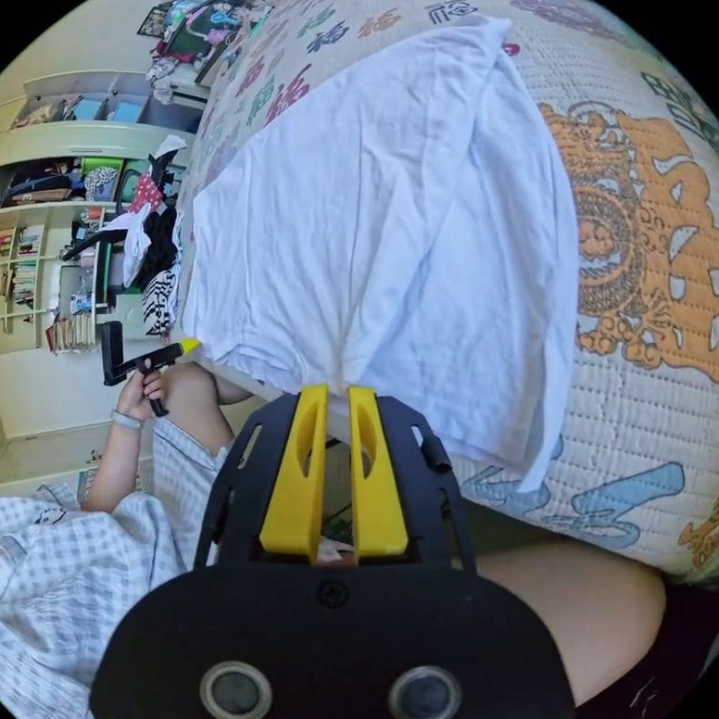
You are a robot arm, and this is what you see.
Prompt: Roughly how far is the spot at pixel (126, 311) from the spot at pixel (325, 362) in the actual scene? Measure in inches.
Response: 92.7 inches.

Prompt: How far away does the spot at pixel (332, 356) sit from the point where this was shot? Measure in inches.
Response: 8.5 inches.

Prompt: What's the as-the-crow-flies distance from the spot at pixel (467, 278) to the spot at pixel (381, 328)? Measure in inches.
Response: 2.3 inches.

Prompt: If you measured straight from the spot at pixel (520, 212) to the spot at pixel (380, 407) with a ruler, what would you get? Measure in inches.
Response: 4.8 inches.

Prompt: Compared with the spot at pixel (126, 311), is the spot at pixel (325, 362) farther from the camera? Yes or no?
Response: No.

Prompt: Distance of the spot at pixel (381, 328) from camera < 5 inches? Yes or no?
Response: No.

Prompt: Let me know whether the spot at pixel (380, 407) is farther from the camera than 6.5 inches. Yes or no?
Response: No.

